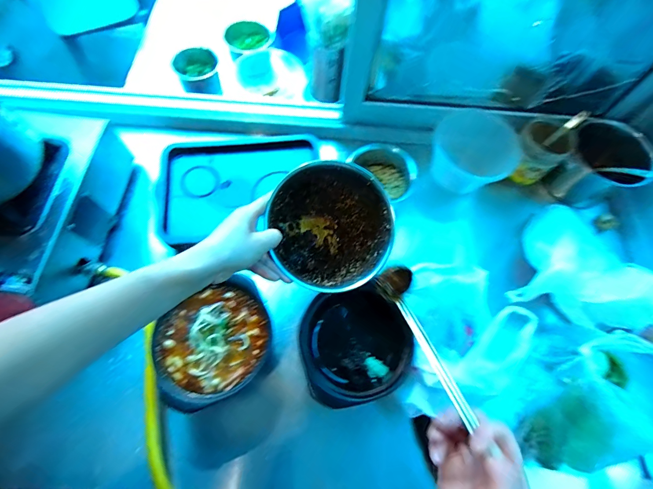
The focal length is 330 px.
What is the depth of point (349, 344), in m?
0.50
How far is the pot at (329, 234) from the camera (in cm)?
43.7
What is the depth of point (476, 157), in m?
0.65
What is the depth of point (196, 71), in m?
0.77
